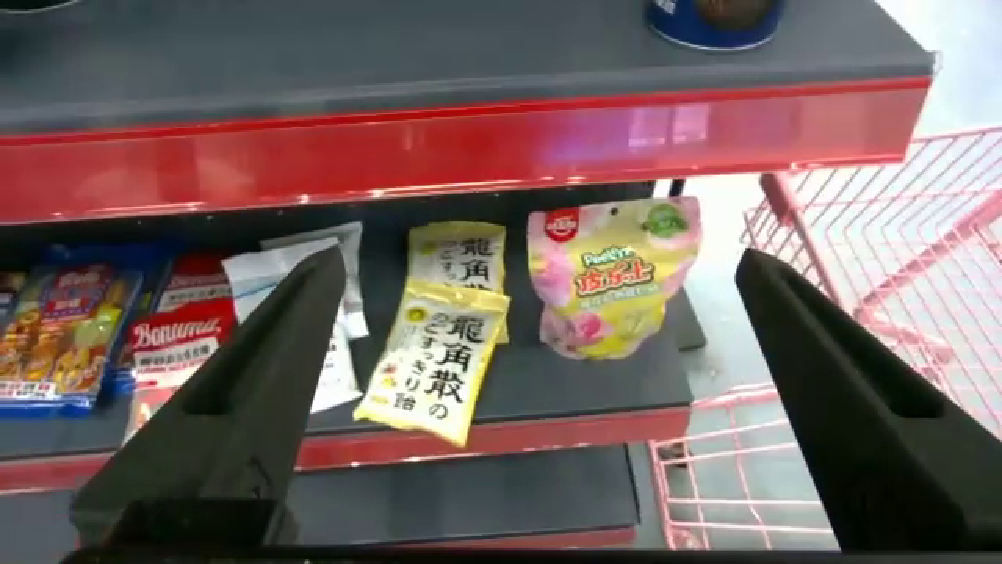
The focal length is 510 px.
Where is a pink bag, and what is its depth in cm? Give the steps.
Position in the image: (616, 274)
Edges: (534, 286), (684, 274)
Size in the image = √((684 − 534)² + (286 − 274)²) = 150 px
Physical size ≈ 15.5 cm
Depth = focal length × physical size / size in the image = 510 × 15.5 / 150 = 52.7 cm
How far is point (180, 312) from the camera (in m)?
0.612
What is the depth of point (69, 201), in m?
0.231
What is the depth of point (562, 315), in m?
0.555
